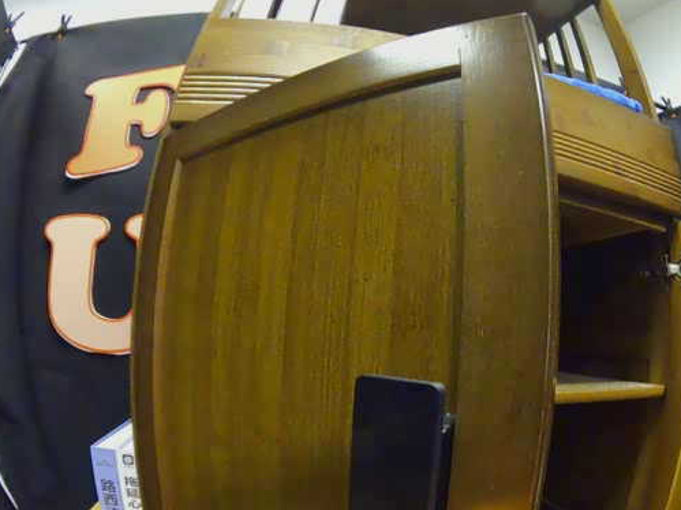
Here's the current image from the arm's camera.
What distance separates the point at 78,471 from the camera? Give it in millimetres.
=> 711
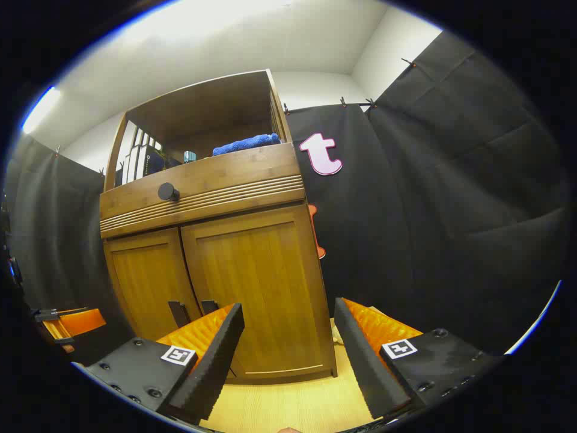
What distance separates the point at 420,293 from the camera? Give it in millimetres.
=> 780
